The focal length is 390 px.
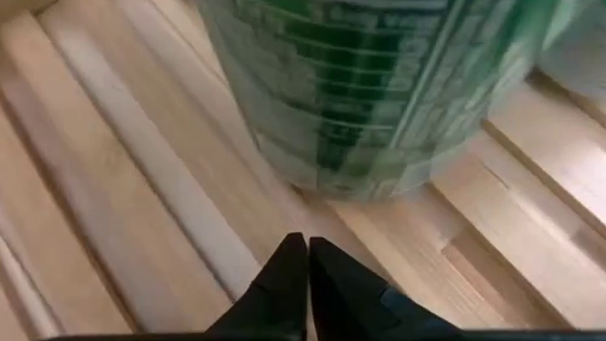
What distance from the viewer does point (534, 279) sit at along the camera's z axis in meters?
0.110

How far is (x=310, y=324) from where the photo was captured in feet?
0.347

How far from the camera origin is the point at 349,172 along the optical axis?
0.095 m

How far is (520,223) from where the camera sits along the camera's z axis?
11.5cm

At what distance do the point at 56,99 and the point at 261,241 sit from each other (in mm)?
91

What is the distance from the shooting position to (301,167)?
0.101 m

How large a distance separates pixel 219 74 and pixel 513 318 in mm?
116

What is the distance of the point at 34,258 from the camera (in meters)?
0.116

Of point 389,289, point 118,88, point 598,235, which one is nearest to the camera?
point 389,289

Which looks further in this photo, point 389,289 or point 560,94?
point 560,94

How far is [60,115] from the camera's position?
132 mm

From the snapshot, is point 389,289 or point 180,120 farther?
point 180,120

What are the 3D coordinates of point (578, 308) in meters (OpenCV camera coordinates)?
(0.073, 0.037, 0.107)

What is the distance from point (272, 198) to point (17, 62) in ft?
0.363

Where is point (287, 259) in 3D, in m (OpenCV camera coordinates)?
(-0.004, 0.020, 0.086)

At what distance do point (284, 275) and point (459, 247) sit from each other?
0.060 meters

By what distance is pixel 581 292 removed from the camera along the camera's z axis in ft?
0.355
